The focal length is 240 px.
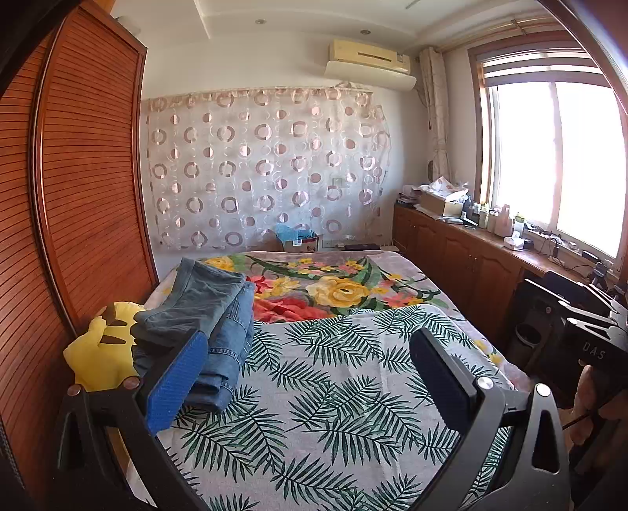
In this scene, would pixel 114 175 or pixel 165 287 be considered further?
pixel 165 287

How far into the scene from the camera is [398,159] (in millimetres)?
2066

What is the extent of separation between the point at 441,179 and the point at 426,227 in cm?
49.3

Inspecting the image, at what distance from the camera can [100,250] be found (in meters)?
0.67

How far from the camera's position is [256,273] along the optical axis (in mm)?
1300

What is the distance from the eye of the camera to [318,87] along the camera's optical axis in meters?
1.70

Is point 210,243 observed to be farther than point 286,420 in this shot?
Yes

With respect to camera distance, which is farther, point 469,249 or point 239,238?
point 239,238

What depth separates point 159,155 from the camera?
166.6 cm

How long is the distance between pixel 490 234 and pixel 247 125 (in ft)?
6.73

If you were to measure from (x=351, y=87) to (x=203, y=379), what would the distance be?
92.09 inches

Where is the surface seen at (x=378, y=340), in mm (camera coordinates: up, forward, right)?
(-154, 464, 145)

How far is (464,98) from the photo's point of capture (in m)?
1.37

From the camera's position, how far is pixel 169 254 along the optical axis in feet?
6.60

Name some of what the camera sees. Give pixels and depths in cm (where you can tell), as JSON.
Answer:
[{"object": "yellow plush toy", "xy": [100, 348]}, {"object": "wardrobe", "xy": [78, 197]}, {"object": "bed", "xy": [334, 393], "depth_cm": 35.0}]

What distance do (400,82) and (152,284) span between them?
8.204 feet

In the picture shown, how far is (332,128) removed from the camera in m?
1.86

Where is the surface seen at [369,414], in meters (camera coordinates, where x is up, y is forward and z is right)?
(-0.225, 0.308, 0.093)
